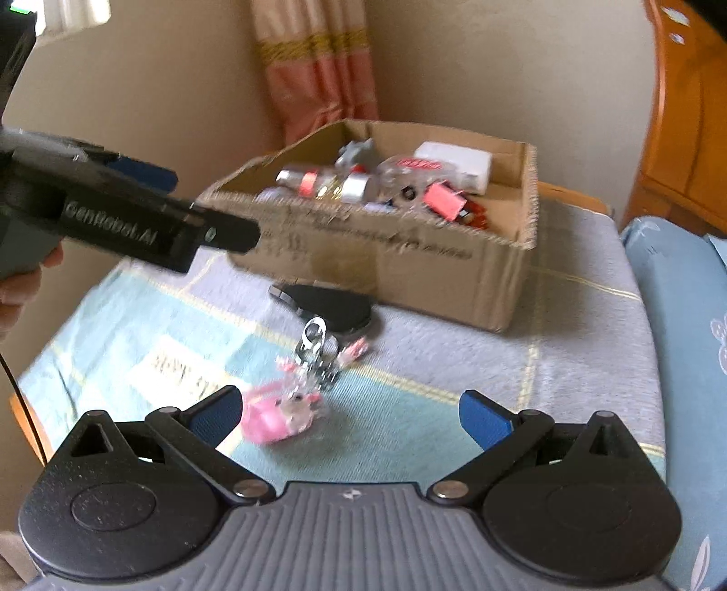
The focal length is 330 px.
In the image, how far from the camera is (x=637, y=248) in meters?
0.502

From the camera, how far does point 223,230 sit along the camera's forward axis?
152 mm

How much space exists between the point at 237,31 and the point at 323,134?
49.0 cm

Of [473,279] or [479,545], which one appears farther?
[473,279]

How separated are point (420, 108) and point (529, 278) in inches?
31.65

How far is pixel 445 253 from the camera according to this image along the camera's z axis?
199 mm

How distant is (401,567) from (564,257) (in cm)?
33.3

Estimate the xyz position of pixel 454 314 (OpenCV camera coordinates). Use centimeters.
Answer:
(7.2, 0.2, 23.1)

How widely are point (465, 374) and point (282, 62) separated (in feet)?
2.395

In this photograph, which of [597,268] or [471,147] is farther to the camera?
[471,147]

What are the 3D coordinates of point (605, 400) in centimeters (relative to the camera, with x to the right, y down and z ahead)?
(17.6, 6.1, 18.0)

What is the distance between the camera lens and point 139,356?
244 mm

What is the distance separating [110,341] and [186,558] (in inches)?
11.86

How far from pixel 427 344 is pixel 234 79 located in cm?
73.1

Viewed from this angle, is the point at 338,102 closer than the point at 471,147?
No

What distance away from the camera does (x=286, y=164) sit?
0.337 m

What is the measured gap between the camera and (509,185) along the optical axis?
36.9 cm

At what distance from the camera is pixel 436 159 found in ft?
1.090

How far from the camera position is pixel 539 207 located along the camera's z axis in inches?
13.85

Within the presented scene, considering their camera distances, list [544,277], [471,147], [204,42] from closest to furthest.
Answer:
[544,277] < [471,147] < [204,42]

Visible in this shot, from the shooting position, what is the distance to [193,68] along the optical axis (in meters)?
0.502

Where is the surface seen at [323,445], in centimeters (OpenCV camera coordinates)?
(-1.7, 7.8, 18.7)

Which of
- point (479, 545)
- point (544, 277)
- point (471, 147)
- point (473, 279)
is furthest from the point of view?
point (471, 147)
